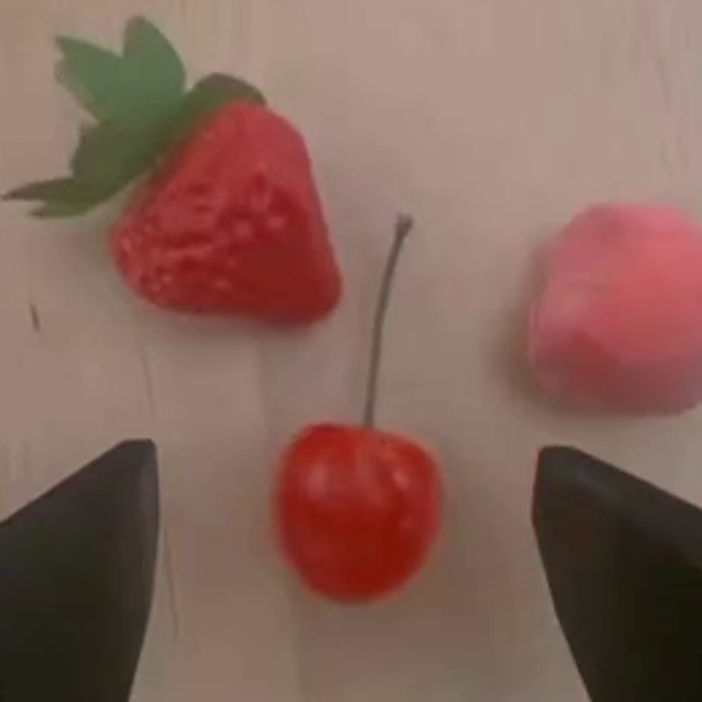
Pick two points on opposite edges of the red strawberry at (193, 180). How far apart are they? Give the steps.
Physical span ≈ 3.2 cm
Opposite edges: (130, 283), (251, 86)
Apparent span = √((251 − 130)² + (283 − 86)²) = 231 px
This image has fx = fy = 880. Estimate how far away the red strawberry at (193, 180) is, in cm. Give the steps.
Depth = focal length × physical span ÷ apparent span = 880 × 3.2 ÷ 231 = 12.2 cm
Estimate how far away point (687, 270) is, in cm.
11.8
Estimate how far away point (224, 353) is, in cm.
13.9
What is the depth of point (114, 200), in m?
0.138
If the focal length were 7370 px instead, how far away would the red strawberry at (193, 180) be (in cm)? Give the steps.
Depth = focal length × physical span ÷ apparent span = 7370 × 3.2 ÷ 231 = 102.1 cm
